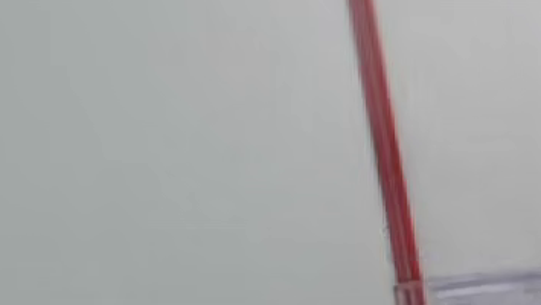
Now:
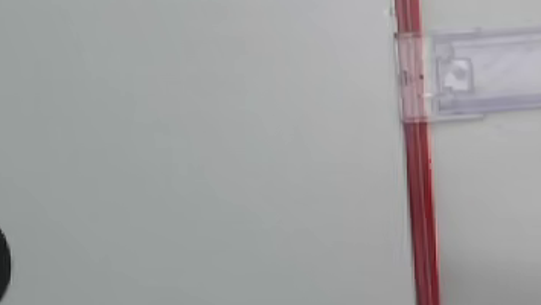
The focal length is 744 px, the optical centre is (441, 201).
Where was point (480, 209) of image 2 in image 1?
out of view
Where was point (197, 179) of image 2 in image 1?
out of view
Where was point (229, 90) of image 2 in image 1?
out of view
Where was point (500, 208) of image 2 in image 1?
out of view
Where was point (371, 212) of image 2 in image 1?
out of view
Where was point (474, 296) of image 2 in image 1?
out of view
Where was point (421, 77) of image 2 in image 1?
out of view
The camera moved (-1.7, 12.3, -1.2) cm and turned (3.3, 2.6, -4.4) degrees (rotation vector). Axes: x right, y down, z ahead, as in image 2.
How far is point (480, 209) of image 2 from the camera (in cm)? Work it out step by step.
Match in image 1: out of view, so can't triangulate
Depth ≈ 32.9 cm
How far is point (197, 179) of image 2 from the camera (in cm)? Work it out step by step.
Match in image 1: out of view, so can't triangulate
Depth ≈ 33.7 cm
